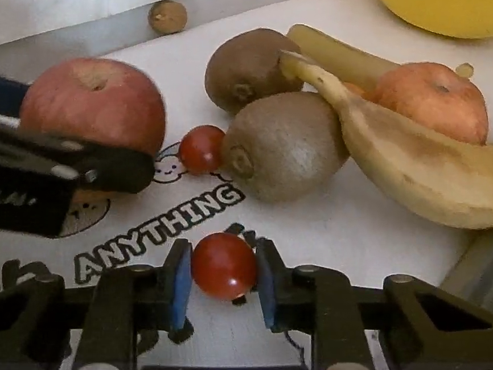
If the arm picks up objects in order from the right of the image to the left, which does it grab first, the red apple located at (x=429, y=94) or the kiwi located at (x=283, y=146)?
The red apple

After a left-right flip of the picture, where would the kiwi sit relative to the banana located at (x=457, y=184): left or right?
Right

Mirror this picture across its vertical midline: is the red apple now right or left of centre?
Left

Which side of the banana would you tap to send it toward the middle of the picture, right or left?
Right

